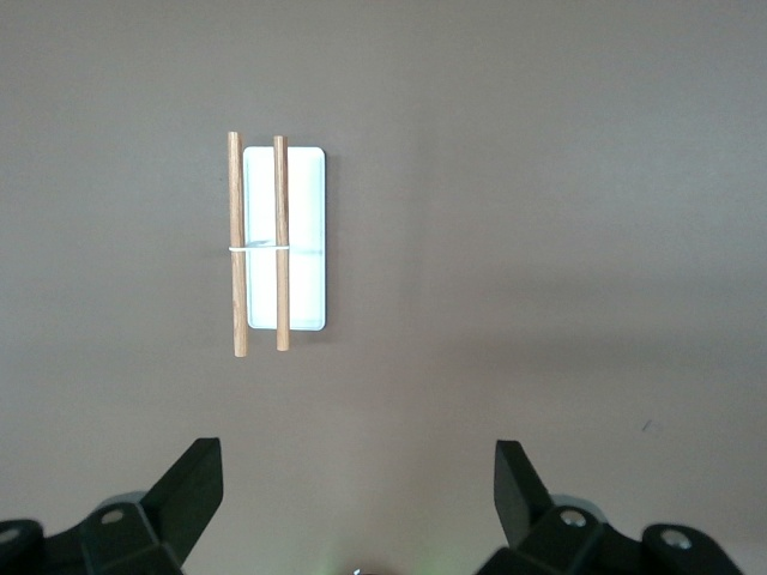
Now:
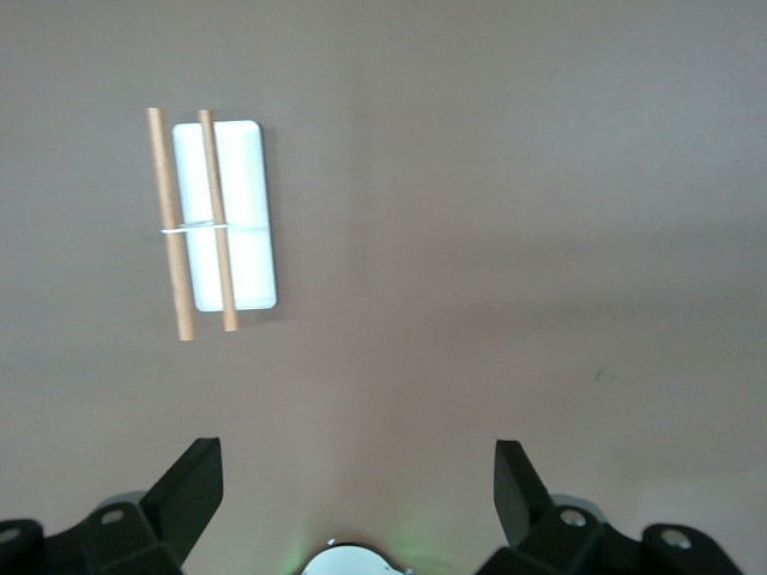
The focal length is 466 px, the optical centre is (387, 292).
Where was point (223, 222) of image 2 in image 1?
[286, 243]
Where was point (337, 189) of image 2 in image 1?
[395, 219]
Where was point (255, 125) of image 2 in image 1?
[321, 151]
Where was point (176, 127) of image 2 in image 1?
[247, 149]
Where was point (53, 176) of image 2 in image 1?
[127, 188]
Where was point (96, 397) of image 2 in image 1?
[142, 402]
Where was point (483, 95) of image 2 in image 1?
[547, 136]
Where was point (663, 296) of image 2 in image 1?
[720, 350]
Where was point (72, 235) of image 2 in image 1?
[138, 245]
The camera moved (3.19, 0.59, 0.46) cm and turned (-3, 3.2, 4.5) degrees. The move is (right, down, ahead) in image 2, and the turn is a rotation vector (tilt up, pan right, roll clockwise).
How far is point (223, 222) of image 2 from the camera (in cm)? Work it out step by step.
Same point in image 1: (286, 243)
Lens distortion: small
Without the rotation = (286, 243) rotated by (3, -3.2, -4.5) degrees = (253, 227)
Disparity in x = 253 − 223 = 30 px
Pixels from centre = 253 − 387 = -134 px
Depth = (focal length × move right − pixels from centre × move ahead) ÷ disparity = (466 × 3.19 − (-134) × 0.46) ÷ 30 = (1486.54 − (-61.64)) ÷ 30 = 1548.18 ÷ 30 = 51.6 cm
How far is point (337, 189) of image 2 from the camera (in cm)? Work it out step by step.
Same point in image 1: (395, 219)
Lens distortion: small
Without the rotation = (395, 219) rotated by (3, -3.2, -4.5) degrees = (362, 194)
Disparity in x = 362 − 337 = 25 px
Pixels from centre = 362 − 387 = -25 px
Depth = (focal length × move right − pixels from centre × move ahead) ÷ disparity = (466 × 3.19 − (-25) × 0.46) ÷ 25 = (1486.54 − (-11.5)) ÷ 25 = 1498.04 ÷ 25 = 59.9 cm
